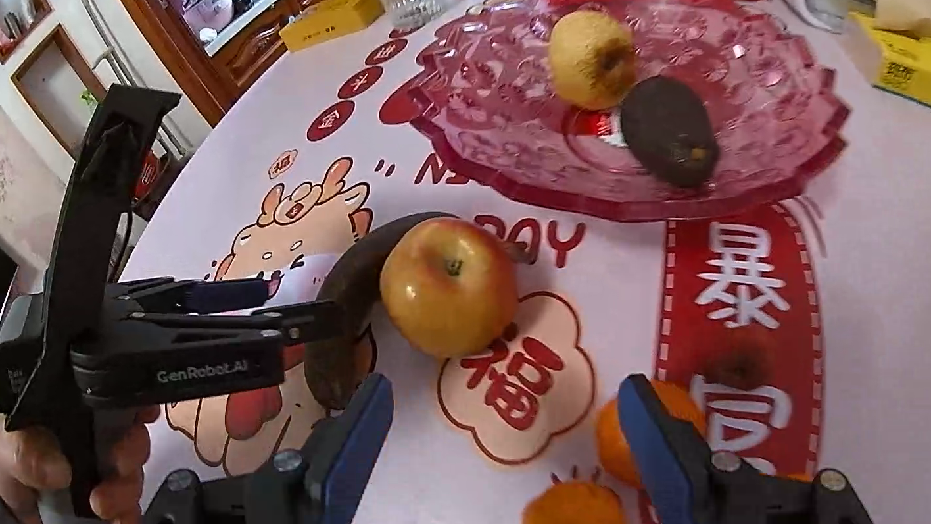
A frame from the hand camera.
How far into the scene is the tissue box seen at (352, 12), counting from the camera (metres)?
0.481 meters.
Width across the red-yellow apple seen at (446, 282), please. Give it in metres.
0.063 meters.
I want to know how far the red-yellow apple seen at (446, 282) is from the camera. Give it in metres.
0.171 meters.
